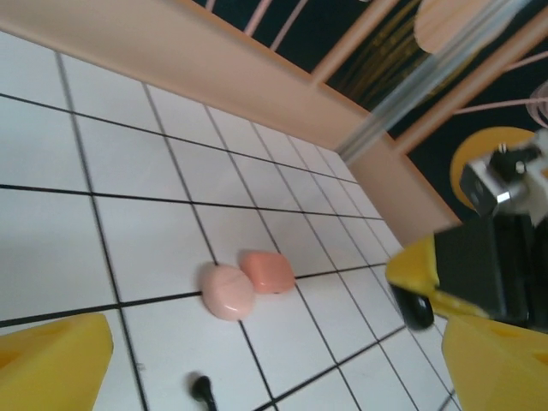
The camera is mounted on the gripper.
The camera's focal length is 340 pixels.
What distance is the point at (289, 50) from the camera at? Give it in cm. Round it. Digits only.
55

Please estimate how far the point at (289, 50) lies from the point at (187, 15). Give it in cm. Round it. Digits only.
18

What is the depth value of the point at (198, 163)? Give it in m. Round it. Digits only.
0.41

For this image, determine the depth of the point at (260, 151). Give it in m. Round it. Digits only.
0.54

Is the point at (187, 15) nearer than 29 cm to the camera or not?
Nope

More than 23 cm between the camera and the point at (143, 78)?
Yep

